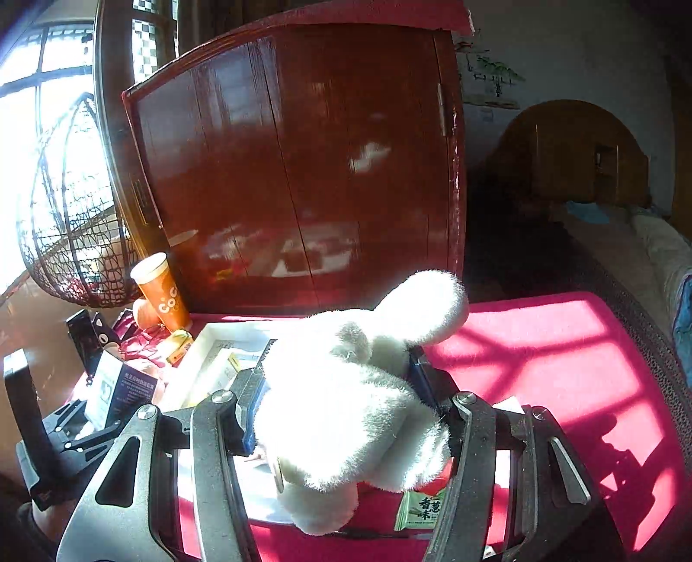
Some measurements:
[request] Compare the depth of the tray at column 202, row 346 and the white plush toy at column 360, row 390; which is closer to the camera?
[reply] white plush toy
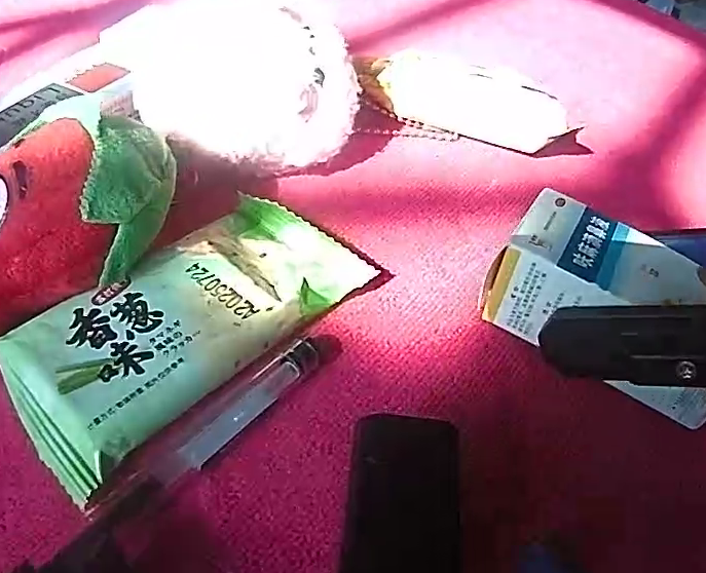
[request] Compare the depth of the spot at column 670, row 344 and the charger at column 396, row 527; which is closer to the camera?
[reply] charger at column 396, row 527
